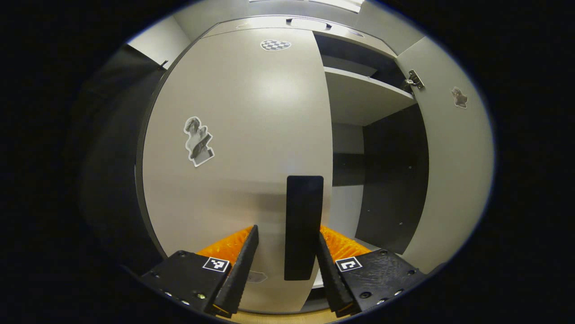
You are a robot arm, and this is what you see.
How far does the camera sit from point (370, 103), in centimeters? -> Point (370, 103) sits about 24.2 cm away.
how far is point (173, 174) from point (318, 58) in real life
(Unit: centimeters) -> The distance is about 25.4 cm.
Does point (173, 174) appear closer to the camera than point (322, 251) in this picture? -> No.
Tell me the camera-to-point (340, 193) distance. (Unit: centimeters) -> The depth is 43.2 cm.
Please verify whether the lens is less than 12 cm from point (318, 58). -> No.
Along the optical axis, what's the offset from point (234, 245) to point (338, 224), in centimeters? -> 34.1 cm, approximately.
